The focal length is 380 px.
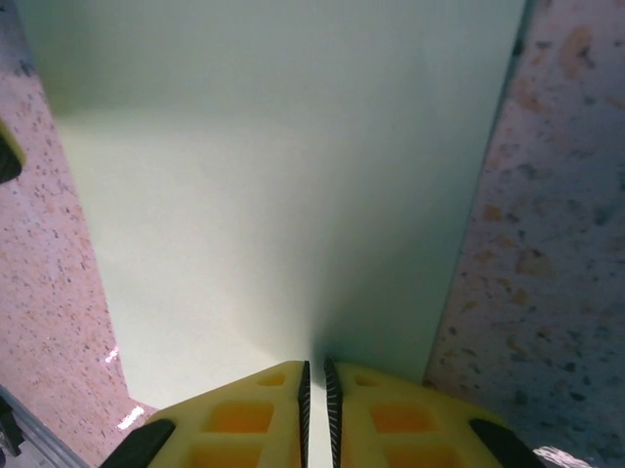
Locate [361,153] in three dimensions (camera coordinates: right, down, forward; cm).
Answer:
(0.8, -1.4, 6.5)

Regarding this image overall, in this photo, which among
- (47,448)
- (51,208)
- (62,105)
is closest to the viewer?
(62,105)

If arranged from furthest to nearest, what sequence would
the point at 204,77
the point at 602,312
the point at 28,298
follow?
1. the point at 28,298
2. the point at 204,77
3. the point at 602,312

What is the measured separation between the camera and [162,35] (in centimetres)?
7.8

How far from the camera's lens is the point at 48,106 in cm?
11.5

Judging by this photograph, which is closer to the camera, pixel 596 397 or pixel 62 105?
pixel 596 397

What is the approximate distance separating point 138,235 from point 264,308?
0.156ft

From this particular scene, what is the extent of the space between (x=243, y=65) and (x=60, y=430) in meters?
0.305

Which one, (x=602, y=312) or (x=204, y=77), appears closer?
(x=602, y=312)

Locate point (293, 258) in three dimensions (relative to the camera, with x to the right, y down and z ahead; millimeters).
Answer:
(-4, 5, 83)

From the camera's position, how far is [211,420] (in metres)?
0.067

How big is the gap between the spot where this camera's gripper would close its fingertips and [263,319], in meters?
0.020

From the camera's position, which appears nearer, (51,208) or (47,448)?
(51,208)

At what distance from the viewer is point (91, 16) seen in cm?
8.8

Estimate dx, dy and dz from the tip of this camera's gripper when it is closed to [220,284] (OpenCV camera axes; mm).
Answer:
(-26, -23, 7)

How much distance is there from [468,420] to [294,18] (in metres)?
0.072

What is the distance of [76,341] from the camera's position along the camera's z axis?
180 mm

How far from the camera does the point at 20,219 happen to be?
16.0 centimetres

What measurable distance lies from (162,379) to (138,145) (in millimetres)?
90

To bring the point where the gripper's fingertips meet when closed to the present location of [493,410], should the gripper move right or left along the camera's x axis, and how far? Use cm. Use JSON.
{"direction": "right", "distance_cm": 3.3}

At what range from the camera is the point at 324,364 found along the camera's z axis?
0.292ft

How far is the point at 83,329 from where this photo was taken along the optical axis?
0.555ft

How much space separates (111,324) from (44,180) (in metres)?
0.059

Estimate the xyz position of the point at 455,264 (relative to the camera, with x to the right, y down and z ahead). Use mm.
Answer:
(24, 5, 66)

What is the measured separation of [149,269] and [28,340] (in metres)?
0.167

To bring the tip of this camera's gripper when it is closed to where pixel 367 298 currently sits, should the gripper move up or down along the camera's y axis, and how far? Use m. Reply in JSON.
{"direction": "up", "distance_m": 0.022}

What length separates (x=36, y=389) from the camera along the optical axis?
0.256m
